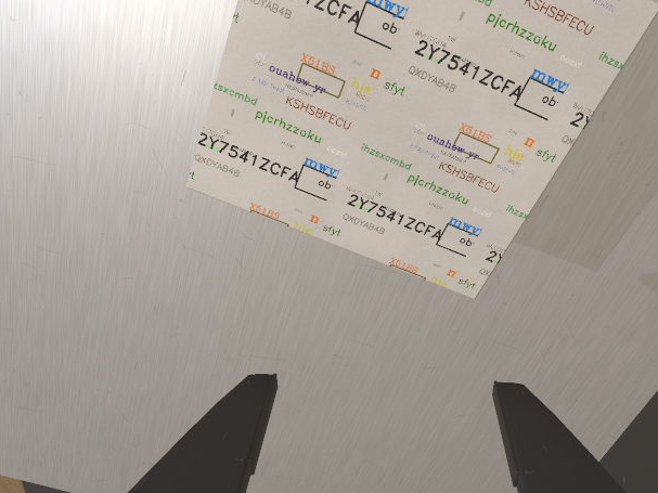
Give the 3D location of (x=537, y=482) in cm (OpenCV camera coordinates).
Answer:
(3.8, 4.3, 9.4)

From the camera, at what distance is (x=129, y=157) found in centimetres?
26.8

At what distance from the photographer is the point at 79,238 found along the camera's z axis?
29.4cm

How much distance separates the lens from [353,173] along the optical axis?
184 millimetres

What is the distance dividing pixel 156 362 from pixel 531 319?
0.223m

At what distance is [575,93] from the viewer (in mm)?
164

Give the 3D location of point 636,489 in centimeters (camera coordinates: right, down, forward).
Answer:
(20.7, 16.3, 34.7)

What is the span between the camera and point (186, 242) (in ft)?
0.945

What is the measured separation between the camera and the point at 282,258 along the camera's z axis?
11.30 inches

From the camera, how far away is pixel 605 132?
0.238m

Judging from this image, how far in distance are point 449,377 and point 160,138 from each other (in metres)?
0.207

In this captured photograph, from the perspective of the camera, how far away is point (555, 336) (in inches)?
11.56
